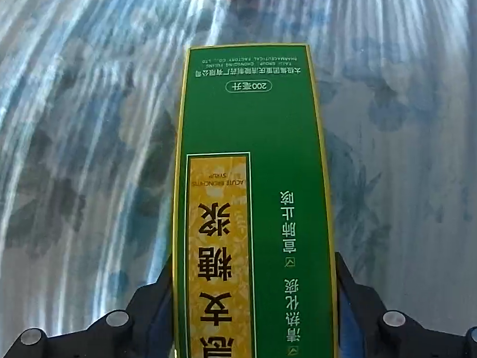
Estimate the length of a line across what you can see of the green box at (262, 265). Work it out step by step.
Real size ~ 5.2 cm
Edge pixels: (172, 269), (334, 263)
Size in the image = sqrt((334 - 172)**2 + (269 - 263)**2) = 162 px
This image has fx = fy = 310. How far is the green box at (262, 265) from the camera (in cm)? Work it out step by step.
Distance from the camera = focal length * real size / size in the image = 310 * 5.2 / 162 = 10.0 cm
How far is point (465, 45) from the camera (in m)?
0.193
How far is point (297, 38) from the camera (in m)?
0.195
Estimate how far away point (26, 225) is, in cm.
16.0
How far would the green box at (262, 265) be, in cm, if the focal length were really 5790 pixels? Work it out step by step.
Distance from the camera = focal length * real size / size in the image = 5790 * 5.2 / 162 = 185.9 cm
